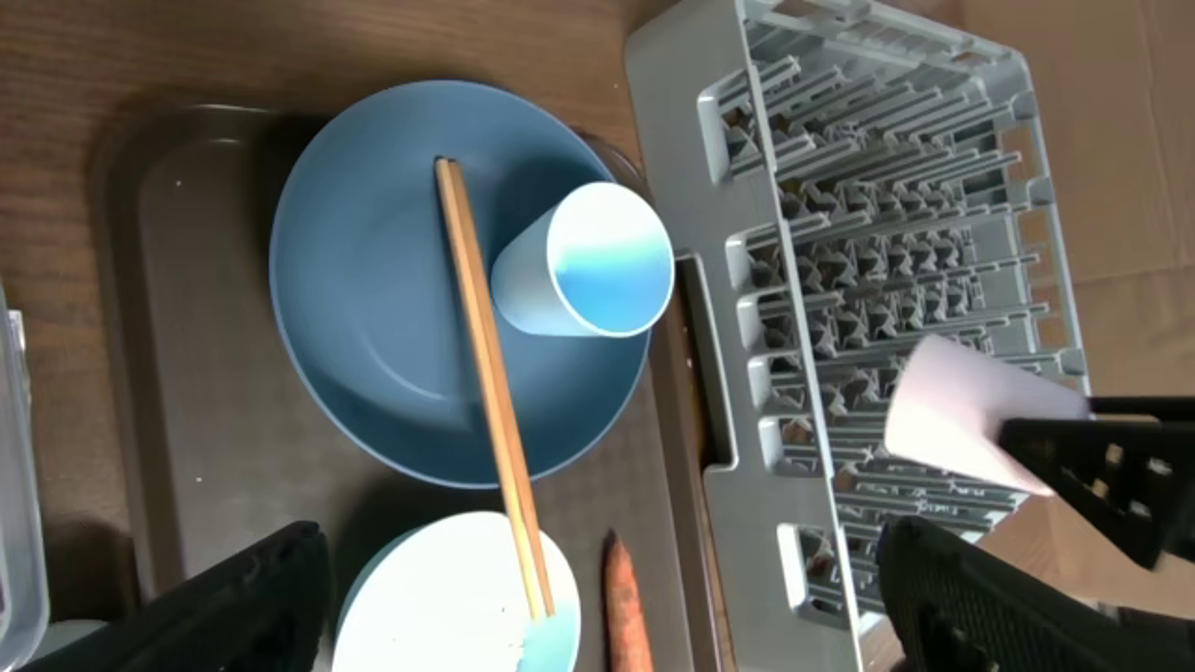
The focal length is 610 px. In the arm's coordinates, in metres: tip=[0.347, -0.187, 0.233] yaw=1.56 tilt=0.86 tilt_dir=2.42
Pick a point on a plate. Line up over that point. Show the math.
Plate: at (363, 280)
Going straight down, the gripper lands at: (293, 470)
Error right in the image ≈ 0.024 m
Error up in the image ≈ 0.093 m
Image right, in the arm's axes = (cos(yaw), sin(yaw)) = (cos(1.56), sin(1.56)) = (0.011, 1.000)
Image up, in the arm's axes = (-sin(yaw), cos(yaw)) = (-1.000, 0.011)
Move = error right · image right + error up · image up = 0.024 · (0.011, 1.000) + 0.093 · (-1.000, 0.011) = (-0.093, 0.025) m
New position = tip + move = (0.347, -0.187) + (-0.093, 0.025) = (0.254, -0.162) m
Distance to move = √((-0.093)² + 0.025²) = 0.096 m
Lined up before the move (within 0.02 m)? 0.096 ≥ 0.02, so no
